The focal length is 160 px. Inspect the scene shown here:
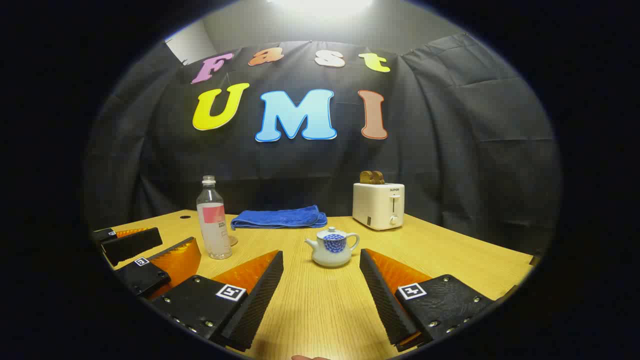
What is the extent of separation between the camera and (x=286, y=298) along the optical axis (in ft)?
0.57

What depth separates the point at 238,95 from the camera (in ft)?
1.95

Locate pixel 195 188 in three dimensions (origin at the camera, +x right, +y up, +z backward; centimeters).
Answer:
(-60.5, -2.5, -59.4)

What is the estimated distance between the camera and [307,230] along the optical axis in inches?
19.84

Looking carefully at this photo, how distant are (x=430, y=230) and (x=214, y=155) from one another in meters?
0.93

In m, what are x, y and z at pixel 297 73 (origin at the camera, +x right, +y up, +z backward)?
(-0.120, 0.660, -0.641)

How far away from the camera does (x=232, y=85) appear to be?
593mm

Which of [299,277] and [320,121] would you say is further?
[320,121]

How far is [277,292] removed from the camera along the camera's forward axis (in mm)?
186

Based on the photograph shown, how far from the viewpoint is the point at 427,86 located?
59.2 centimetres

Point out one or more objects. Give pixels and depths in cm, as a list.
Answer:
- lidded teapot [332,247]: 26.6 cm

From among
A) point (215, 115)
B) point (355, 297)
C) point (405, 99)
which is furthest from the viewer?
point (405, 99)

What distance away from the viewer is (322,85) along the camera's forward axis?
0.66m

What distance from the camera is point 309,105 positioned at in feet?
2.13

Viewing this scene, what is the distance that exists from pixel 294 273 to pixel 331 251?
3.41 inches

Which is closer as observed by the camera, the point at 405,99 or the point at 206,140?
the point at 206,140

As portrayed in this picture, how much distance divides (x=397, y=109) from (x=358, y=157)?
1.363 feet

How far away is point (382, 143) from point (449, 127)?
1.271ft
